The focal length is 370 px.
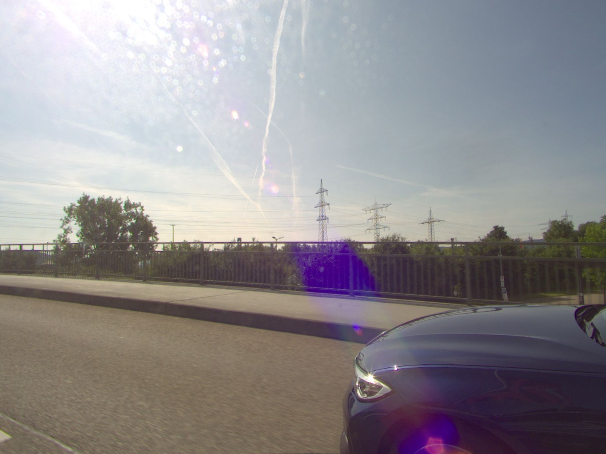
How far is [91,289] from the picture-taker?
31.5ft

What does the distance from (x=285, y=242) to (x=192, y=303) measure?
302 centimetres

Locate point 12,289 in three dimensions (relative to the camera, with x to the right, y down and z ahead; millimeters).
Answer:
(-7801, 1638, 10124)

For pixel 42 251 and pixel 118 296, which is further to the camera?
pixel 42 251

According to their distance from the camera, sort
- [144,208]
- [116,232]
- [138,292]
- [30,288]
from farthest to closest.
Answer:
[144,208] → [116,232] → [30,288] → [138,292]

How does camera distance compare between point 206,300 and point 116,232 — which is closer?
point 206,300

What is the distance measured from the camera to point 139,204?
230 ft

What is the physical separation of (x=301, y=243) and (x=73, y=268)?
991 centimetres

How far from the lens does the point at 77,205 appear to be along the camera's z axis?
62.8 meters

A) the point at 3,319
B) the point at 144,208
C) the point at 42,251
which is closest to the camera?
the point at 3,319

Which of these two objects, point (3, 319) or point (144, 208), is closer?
point (3, 319)

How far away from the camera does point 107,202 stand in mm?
69463

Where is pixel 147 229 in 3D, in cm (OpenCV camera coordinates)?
(-2821, 46, 6821)

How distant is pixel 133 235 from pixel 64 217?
1266 cm

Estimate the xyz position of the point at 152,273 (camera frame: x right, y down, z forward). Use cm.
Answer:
(-477, 143, 1192)

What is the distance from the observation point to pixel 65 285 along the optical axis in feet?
33.4

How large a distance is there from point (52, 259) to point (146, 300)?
9.69 meters

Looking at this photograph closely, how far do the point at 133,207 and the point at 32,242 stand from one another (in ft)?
190

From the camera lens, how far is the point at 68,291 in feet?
29.2

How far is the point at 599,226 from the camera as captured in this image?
159ft

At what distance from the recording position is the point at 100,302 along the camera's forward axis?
8.19 metres

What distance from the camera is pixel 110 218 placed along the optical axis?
210ft

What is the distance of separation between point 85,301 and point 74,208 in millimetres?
70279
